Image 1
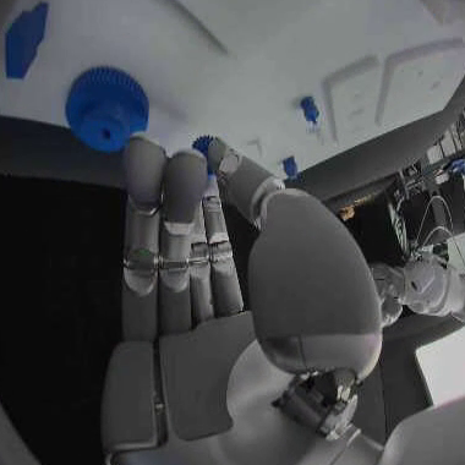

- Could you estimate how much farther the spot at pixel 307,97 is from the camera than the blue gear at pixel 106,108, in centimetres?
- 4.7 centimeters.
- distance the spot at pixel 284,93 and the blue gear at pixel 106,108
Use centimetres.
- 13.3 centimeters.
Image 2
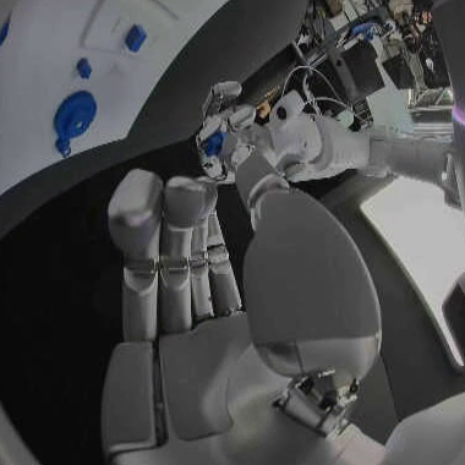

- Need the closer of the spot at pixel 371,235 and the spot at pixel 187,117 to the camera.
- The spot at pixel 187,117.
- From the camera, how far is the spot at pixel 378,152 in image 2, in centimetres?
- 29.8 centimeters.
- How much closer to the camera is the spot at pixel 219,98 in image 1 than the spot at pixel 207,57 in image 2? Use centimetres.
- 15.9 centimeters.
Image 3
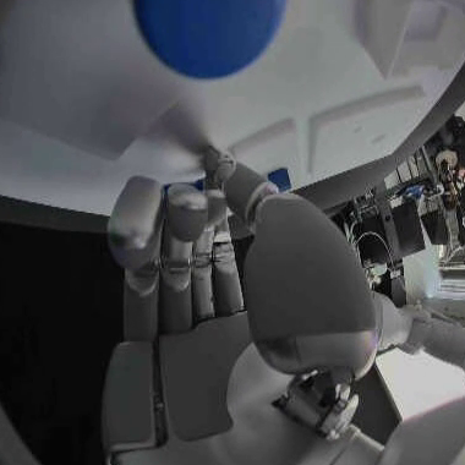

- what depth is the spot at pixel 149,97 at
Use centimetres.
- 6.5 centimeters.
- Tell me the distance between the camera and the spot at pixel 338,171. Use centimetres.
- 21.1 centimeters.
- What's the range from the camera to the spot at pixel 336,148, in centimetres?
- 14.1 centimeters.
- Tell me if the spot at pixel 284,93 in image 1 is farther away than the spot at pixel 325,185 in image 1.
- No.
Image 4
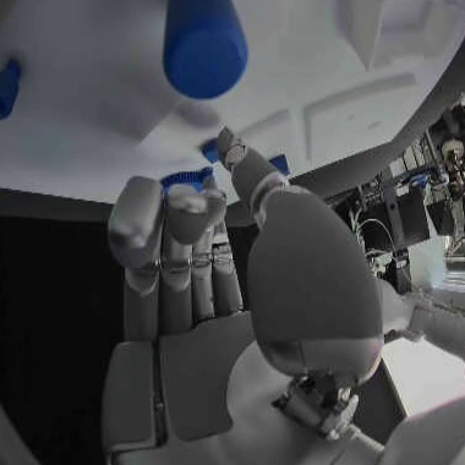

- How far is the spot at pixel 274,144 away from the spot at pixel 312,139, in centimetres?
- 4.5 centimeters.
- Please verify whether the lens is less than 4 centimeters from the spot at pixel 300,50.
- No.
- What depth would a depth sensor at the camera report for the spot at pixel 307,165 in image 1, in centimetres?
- 26.3 centimeters.
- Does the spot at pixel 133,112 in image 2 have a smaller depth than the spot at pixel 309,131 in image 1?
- No.
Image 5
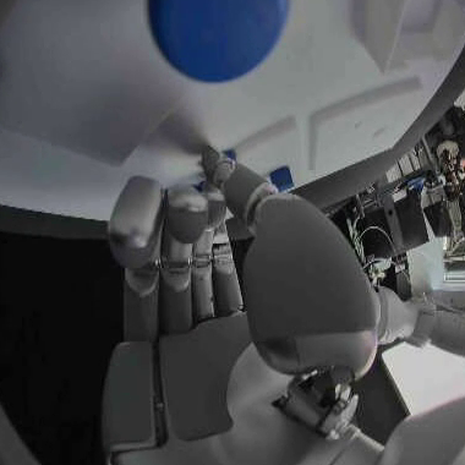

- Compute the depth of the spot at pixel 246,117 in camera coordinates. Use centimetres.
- 9.8 centimeters.
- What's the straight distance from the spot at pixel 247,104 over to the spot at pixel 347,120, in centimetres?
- 8.9 centimeters.
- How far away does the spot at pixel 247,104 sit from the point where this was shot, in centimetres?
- 8.8 centimeters.
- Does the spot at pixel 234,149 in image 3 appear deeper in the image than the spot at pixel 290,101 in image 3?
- Yes.
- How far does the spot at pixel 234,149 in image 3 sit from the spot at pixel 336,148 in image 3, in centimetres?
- 11.1 centimeters.
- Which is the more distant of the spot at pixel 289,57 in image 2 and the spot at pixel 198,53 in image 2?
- The spot at pixel 289,57 in image 2.
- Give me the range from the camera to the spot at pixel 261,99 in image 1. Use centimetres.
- 12.0 centimeters.
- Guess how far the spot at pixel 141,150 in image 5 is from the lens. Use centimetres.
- 9.6 centimeters.
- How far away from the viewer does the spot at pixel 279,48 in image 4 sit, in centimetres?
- 6.5 centimeters.
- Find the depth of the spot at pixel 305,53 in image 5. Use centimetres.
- 6.0 centimeters.
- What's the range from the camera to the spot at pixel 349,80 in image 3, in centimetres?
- 7.2 centimeters.
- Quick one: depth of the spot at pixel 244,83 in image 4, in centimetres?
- 8.5 centimeters.
